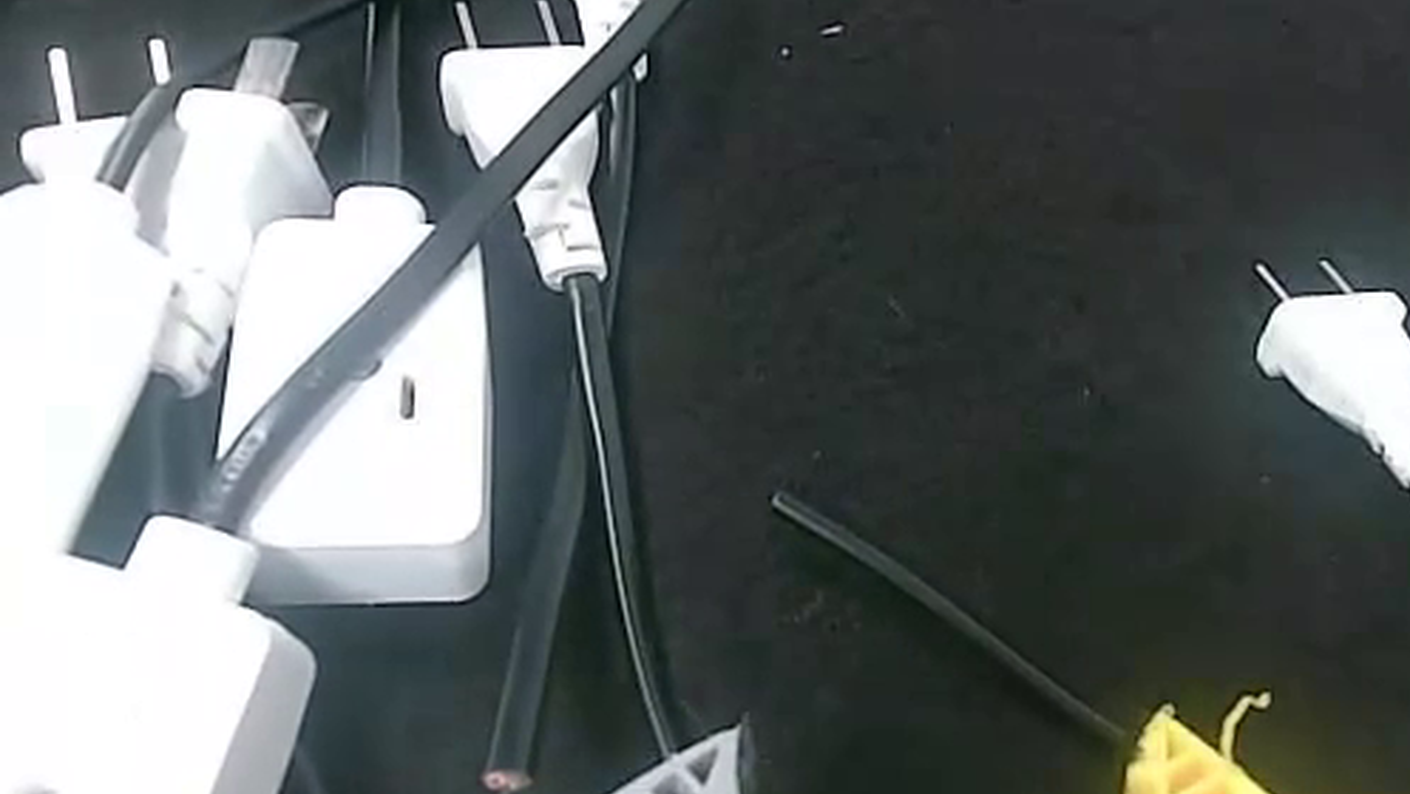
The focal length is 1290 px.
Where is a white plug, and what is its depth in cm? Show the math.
Location: (1346, 350)
Edge pixels: (1327, 416), (1404, 325)
Span in pixels = √((1404 − 1327)² + (416 − 325)²) = 119 px
True span ≈ 2.0 cm
Depth = focal length × true span / span in pixels = 1290 × 2.0 / 119 = 21.7 cm
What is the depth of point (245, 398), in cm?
15.8
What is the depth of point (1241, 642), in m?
0.20
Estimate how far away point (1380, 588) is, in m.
0.21
